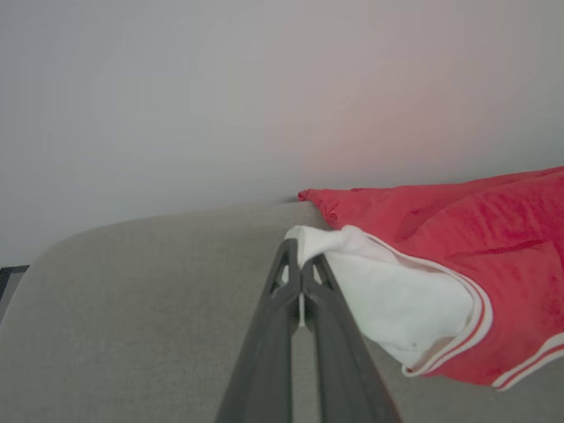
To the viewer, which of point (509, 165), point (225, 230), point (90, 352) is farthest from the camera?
point (509, 165)

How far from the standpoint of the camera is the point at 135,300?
0.285 m

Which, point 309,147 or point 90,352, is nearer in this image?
point 90,352

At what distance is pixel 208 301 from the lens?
281 millimetres

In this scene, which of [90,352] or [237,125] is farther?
[237,125]

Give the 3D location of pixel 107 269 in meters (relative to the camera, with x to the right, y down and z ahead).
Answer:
(-0.178, 0.059, 0.307)

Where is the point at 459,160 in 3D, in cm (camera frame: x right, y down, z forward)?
(29.3, -8.4, 45.9)

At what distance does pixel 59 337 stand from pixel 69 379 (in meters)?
0.041

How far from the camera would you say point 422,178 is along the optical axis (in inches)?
19.35

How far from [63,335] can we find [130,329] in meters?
0.062

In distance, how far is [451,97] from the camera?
36.3 cm

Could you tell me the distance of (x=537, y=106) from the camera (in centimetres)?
37.8

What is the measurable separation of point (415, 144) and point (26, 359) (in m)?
0.512

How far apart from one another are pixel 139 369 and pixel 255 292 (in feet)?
0.373

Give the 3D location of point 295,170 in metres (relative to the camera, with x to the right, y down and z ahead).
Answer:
(0.020, -0.063, 0.449)

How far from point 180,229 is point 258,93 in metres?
0.182

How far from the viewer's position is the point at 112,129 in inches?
14.54

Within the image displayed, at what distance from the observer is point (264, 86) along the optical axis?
335 mm

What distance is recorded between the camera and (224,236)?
323 millimetres

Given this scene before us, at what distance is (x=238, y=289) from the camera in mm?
286

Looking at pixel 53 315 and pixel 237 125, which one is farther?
pixel 237 125

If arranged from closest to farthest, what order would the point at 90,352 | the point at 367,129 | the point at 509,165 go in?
the point at 90,352
the point at 367,129
the point at 509,165

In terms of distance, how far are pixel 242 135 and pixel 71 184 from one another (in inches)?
10.89
